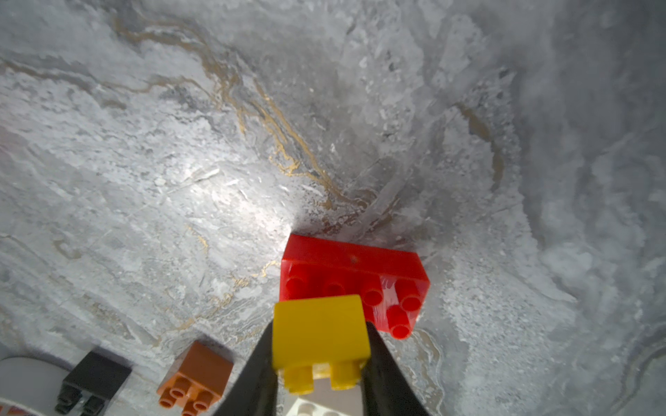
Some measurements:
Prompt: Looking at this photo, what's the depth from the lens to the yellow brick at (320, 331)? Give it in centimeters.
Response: 7.3 centimeters

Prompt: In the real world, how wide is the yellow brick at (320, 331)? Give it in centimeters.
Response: 3.0 centimeters

